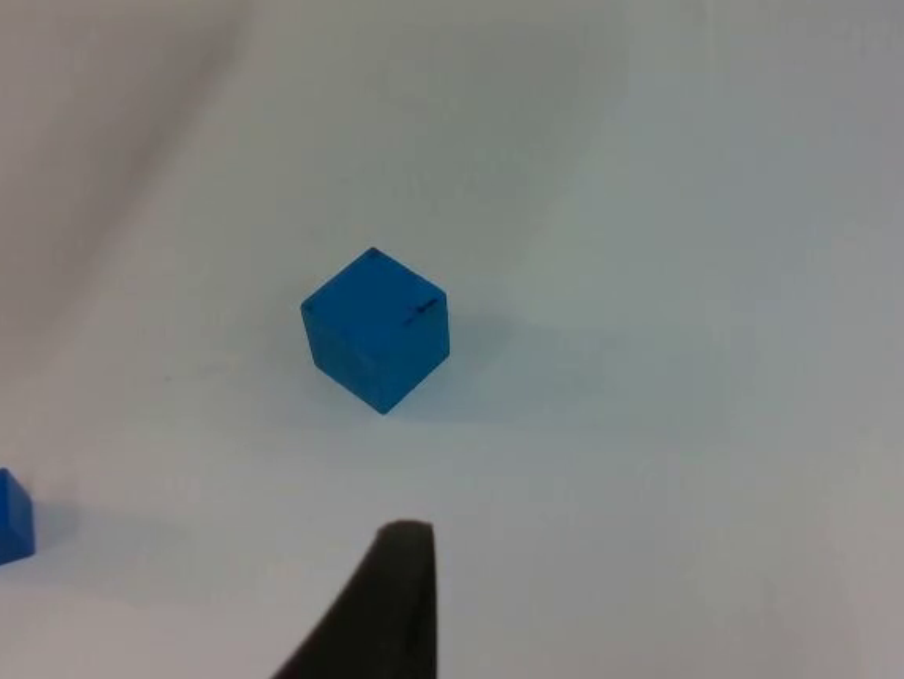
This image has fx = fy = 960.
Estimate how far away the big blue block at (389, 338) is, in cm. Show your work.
Actual size ≈ 6.7 cm
Edge pixels: (332, 278), (425, 377)
Size in pixels = √((425 - 332)² + (377 - 278)²) = 136 px
Distance = focal length · actual size / size in pixels = 960 · 6.7 / 136 = 47.3 cm
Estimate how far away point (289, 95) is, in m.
0.63
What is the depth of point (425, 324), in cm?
45.2
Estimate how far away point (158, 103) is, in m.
0.63
